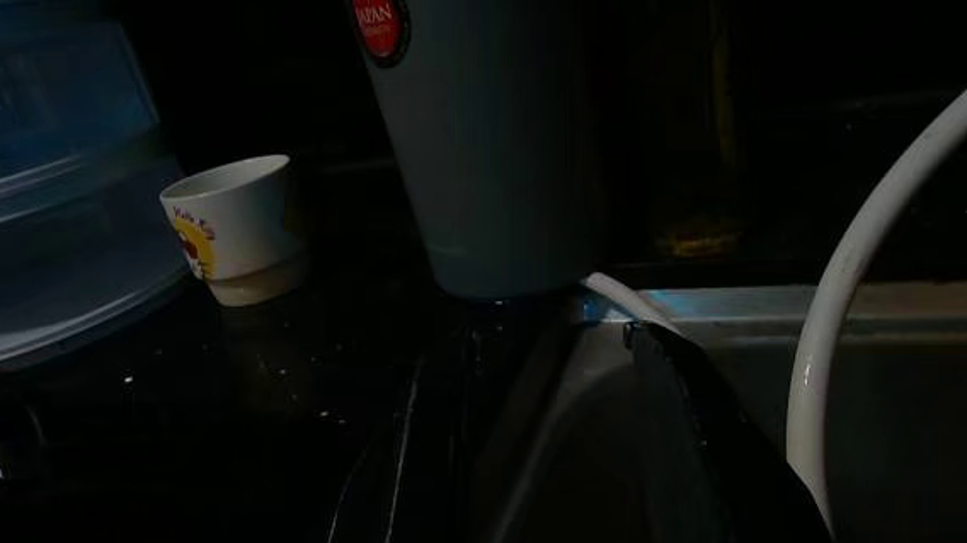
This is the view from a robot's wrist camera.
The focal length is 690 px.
With col = int(2 * x / width), which index would the white cup get, column 0 or column 1?
Column 0.
Would pulling the white cup to the right bring it closer to the centre of the photo?
Yes.
